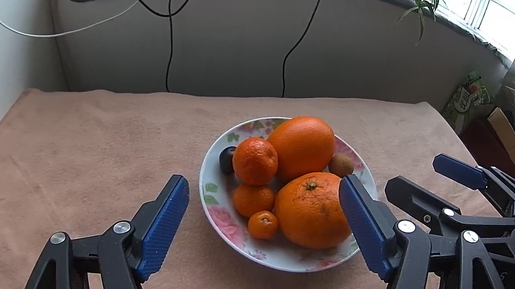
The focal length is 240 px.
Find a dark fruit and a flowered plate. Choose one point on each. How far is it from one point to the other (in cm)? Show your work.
Dark fruit: pixel (225, 160), depth: about 22.5 cm
Flowered plate: pixel (280, 254), depth: about 17.4 cm
Gap across the image: about 8.7 cm
Depth gap = 22.5 - 17.4 = 5.1 cm
Distance = sqrt(gap across the image^2 + depth gap^2) = sqrt(8.7^2 + 5.1^2) = 10.1 cm
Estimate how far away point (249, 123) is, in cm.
27.6
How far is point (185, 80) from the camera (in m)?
0.47
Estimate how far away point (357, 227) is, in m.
0.09
